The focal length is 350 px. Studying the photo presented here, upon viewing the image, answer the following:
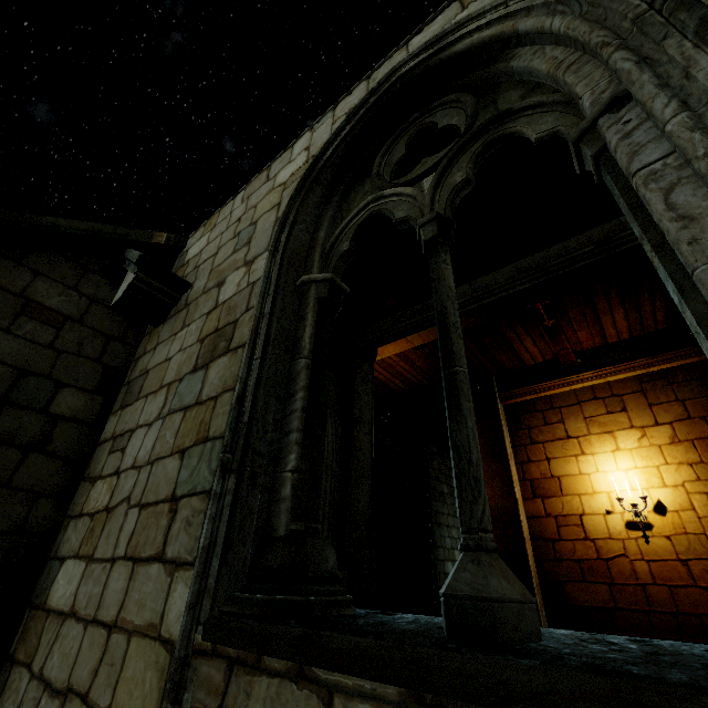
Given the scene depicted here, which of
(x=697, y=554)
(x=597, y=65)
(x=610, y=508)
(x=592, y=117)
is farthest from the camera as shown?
(x=610, y=508)

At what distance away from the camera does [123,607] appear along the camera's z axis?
218 centimetres

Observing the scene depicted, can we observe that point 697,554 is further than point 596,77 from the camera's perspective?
Yes

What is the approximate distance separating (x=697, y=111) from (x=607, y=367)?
703cm

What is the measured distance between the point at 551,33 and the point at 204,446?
11.2 feet

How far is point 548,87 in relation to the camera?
87.8 inches

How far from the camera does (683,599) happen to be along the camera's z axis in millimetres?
5371

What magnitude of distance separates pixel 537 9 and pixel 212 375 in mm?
3341

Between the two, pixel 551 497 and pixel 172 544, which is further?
pixel 551 497

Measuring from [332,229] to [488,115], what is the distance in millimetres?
1447

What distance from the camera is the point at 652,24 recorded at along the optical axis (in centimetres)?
158

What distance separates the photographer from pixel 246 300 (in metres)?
3.06

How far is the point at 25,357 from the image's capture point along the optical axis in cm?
360

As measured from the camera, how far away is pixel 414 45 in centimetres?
321

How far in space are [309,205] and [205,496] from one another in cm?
247

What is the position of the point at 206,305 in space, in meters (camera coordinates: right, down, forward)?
(-1.52, -0.49, 3.63)

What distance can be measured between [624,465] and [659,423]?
0.99 m

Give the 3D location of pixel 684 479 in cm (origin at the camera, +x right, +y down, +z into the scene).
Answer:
(554, 211, 594)

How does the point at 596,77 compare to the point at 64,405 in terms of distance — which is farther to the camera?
the point at 64,405

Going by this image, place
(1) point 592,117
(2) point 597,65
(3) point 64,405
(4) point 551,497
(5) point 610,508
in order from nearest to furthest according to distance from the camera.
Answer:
(1) point 592,117
(2) point 597,65
(3) point 64,405
(5) point 610,508
(4) point 551,497

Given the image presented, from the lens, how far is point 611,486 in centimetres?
650

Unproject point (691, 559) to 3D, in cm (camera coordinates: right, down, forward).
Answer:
(525, 319, 550)

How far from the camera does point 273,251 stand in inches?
120
